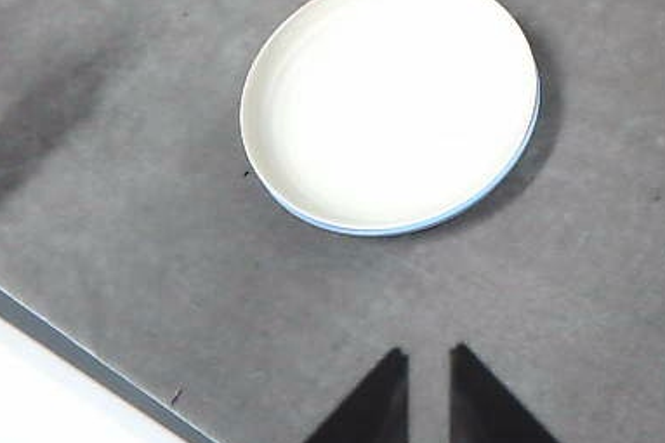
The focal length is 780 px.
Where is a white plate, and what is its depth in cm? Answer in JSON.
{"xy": [389, 99], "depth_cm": 54.6}
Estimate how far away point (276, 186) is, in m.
0.51
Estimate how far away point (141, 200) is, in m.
0.56
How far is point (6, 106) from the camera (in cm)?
63.3
